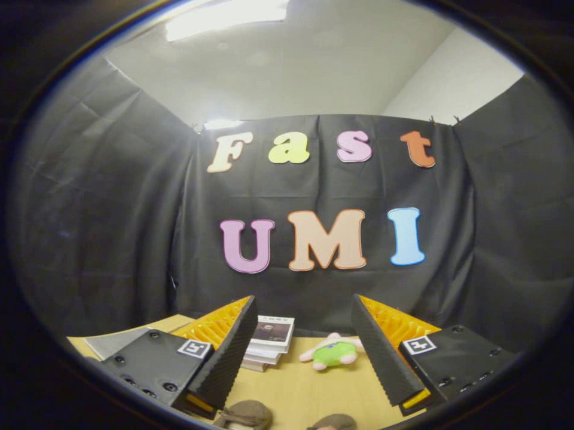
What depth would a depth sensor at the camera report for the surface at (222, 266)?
Roughly 102.3 centimetres.
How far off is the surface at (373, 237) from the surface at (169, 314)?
Around 125.8 centimetres.
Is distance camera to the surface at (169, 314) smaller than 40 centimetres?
No.
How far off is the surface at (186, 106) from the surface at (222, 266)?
234.4 centimetres
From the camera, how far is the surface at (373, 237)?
I'd say 85.8 centimetres.
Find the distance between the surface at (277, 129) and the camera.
About 124.8 centimetres from the camera.
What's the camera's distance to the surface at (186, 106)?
That's 191.3 centimetres.
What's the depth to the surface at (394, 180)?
90.9 centimetres or so.
